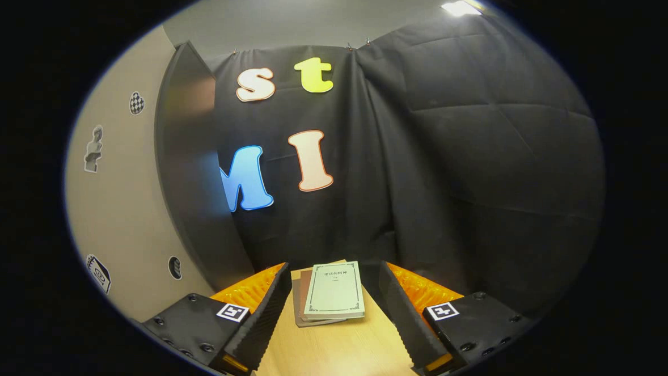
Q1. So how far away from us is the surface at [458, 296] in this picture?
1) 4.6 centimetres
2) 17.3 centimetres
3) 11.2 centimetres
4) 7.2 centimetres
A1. 4

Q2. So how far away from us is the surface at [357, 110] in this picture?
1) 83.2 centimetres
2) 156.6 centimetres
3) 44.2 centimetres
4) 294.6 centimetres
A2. 1

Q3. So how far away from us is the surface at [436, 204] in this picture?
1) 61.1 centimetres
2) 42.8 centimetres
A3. 1

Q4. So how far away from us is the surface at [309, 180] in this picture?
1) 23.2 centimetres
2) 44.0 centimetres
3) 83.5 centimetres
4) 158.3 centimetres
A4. 3

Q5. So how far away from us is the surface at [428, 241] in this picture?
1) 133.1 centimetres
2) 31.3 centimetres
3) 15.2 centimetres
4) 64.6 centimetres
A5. 4

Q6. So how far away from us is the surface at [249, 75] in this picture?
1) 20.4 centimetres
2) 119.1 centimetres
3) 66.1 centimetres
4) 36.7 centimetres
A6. 3

